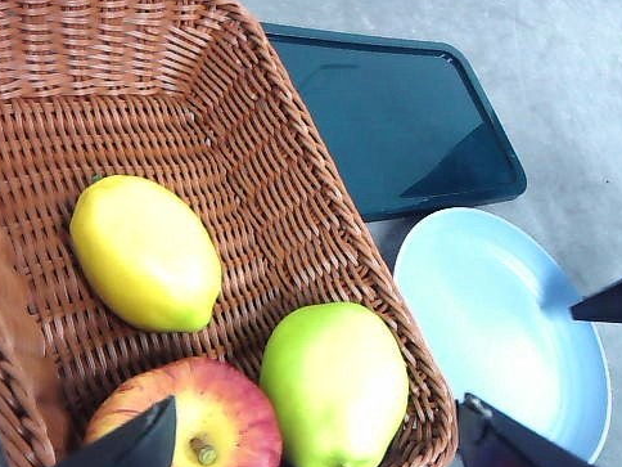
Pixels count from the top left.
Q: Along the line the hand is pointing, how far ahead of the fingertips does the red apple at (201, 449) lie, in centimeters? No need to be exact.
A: 8 centimeters
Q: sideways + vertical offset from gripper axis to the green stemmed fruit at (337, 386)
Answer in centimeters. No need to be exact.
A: 1 centimeter right and 5 centimeters down
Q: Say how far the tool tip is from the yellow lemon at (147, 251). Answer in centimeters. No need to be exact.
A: 16 centimeters
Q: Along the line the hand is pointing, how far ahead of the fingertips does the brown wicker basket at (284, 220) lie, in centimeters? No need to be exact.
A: 22 centimeters
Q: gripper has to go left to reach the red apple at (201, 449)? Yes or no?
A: yes
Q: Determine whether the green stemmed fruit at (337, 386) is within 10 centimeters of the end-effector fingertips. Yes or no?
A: no
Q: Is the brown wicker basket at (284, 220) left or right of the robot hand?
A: left
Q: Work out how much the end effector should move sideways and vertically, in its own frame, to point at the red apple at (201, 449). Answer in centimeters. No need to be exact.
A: 4 centimeters left, 6 centimeters down
